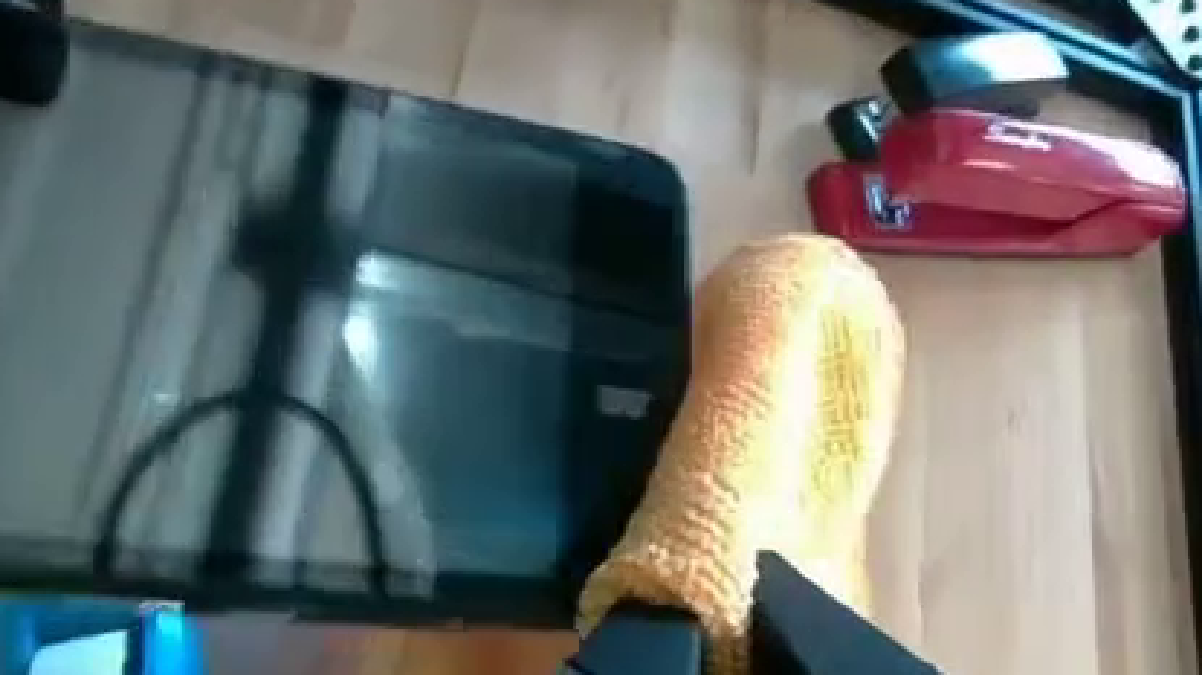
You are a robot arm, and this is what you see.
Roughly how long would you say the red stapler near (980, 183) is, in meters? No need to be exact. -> 0.18 m
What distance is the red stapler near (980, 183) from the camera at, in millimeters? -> 391 mm
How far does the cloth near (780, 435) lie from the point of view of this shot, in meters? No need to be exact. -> 0.12 m
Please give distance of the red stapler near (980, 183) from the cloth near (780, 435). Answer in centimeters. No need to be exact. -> 32 cm
